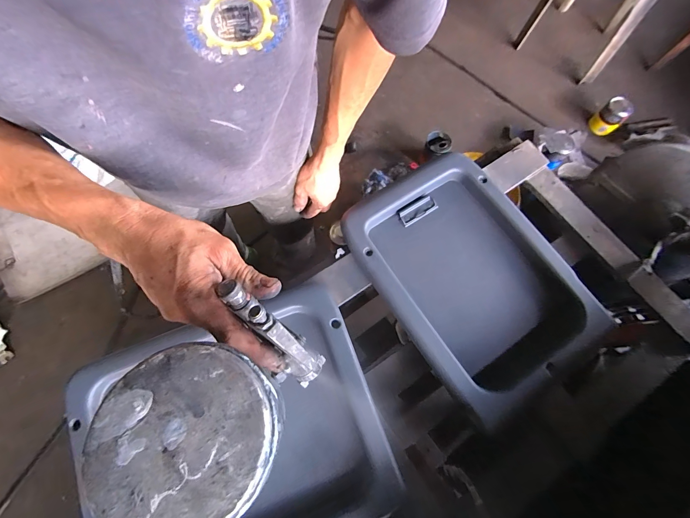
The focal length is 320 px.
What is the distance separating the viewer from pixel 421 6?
0.25 metres

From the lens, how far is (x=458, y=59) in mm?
1648

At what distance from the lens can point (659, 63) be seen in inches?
54.61

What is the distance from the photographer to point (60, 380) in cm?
112.1

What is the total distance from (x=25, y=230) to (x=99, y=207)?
1426 mm

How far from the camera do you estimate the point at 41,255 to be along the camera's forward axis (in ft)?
4.01

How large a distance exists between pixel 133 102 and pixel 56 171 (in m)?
0.08

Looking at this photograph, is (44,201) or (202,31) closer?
(202,31)

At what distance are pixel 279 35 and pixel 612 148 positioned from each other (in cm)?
173.6

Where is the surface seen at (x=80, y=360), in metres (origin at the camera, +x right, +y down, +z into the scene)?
(-0.978, 0.374, 1.178)

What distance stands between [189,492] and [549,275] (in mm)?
577

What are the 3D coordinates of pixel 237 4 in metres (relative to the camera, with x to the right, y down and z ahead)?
(-0.061, -0.145, 0.182)

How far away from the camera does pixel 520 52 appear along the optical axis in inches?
60.86

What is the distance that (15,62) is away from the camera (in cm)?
18.3

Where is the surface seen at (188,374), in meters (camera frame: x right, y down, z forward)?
(-0.070, 0.052, 0.143)

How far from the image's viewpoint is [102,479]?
127mm

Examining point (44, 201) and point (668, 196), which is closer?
point (44, 201)

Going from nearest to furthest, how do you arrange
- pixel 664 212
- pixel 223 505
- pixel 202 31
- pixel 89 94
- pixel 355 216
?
pixel 223 505, pixel 202 31, pixel 89 94, pixel 355 216, pixel 664 212

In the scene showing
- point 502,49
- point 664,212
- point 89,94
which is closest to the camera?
point 89,94

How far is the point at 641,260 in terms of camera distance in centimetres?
56.4

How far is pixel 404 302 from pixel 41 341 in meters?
1.34

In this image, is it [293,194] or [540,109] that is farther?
[540,109]

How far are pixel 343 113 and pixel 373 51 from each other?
94mm
